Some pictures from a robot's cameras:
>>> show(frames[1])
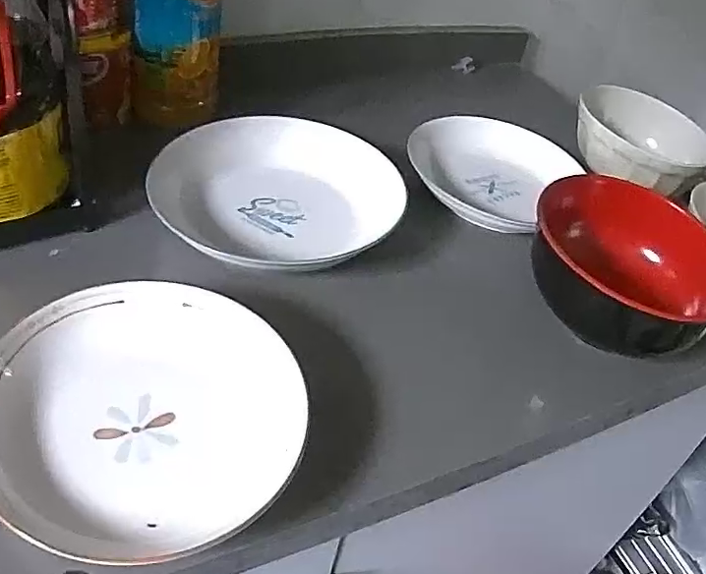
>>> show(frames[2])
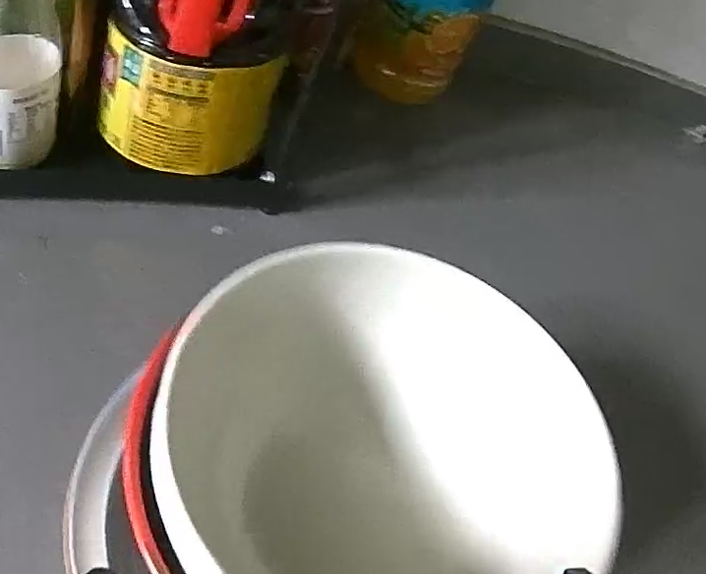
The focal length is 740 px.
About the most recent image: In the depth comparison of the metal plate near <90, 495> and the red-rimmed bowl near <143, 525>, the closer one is the red-rimmed bowl.
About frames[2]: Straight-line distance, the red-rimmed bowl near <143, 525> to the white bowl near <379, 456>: eleven centimetres.
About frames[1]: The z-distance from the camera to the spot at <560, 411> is forty-nine centimetres.
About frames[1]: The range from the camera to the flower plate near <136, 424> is forty-two centimetres.
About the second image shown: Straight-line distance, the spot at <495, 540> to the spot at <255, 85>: twenty-five centimetres.
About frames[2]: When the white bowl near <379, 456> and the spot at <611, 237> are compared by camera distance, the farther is the spot at <611, 237>.
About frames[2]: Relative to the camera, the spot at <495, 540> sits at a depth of twenty-six centimetres.
